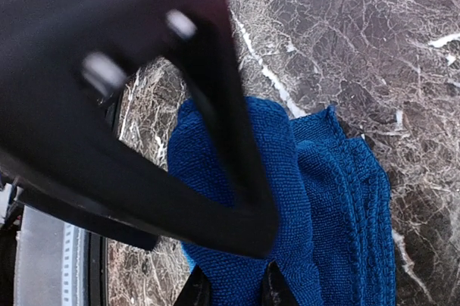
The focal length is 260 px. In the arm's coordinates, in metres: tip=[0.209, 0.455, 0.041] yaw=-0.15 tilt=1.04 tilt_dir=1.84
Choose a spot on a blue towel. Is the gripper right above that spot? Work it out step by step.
Blue towel: at (333, 251)
Going straight down, the gripper lands at: (277, 269)
Error right in the picture ~ 0.032 m
Error up in the picture ~ 0.007 m
Picture right, in the arm's axes = (cos(yaw), sin(yaw)) = (cos(-0.15), sin(-0.15)) = (0.989, -0.149)
Picture up, in the arm's axes = (-sin(yaw), cos(yaw)) = (0.149, 0.989)
Move = error right * picture right + error up * picture up = 0.032 * (0.989, -0.149) + 0.007 * (0.149, 0.989) = (0.033, 0.002) m
New position = tip + move = (0.209, 0.455) + (0.033, 0.002) = (0.242, 0.457) m
Length of the move = sqrt(0.033**2 + 0.002**2) = 0.033 m
Lined up (within 0.02 m)? 0.033 >= 0.02, so no
